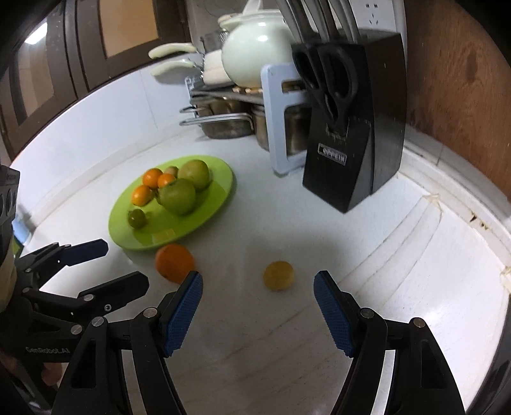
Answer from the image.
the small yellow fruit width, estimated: 28 mm
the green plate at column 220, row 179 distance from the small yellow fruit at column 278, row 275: 179 mm
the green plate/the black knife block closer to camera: the black knife block
